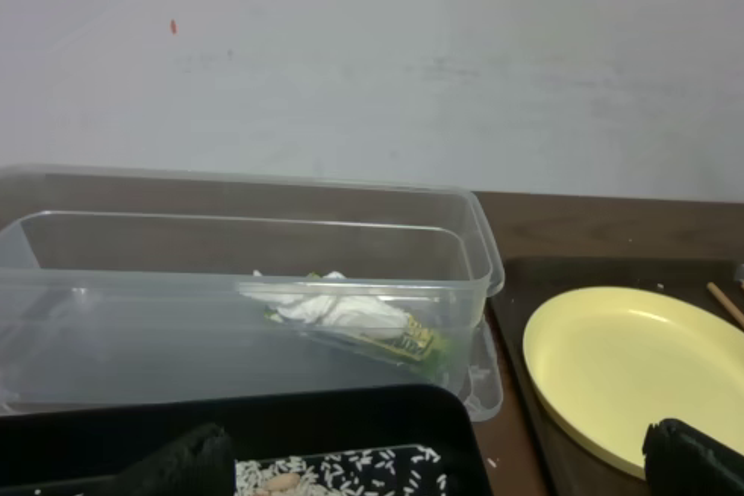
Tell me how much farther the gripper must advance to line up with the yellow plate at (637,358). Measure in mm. approx. 228 millimetres
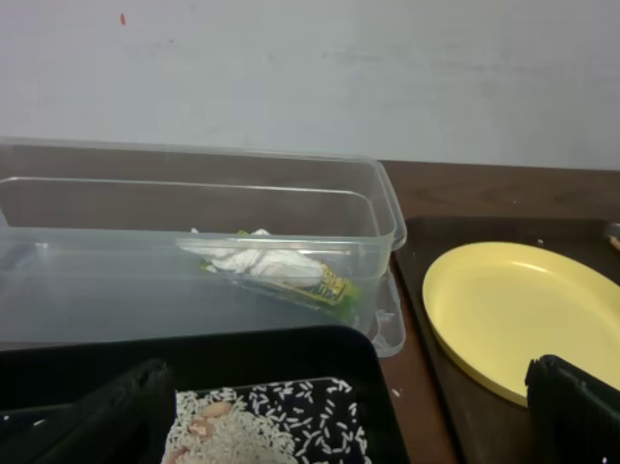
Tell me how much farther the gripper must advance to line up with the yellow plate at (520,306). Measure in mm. approx. 225 millimetres
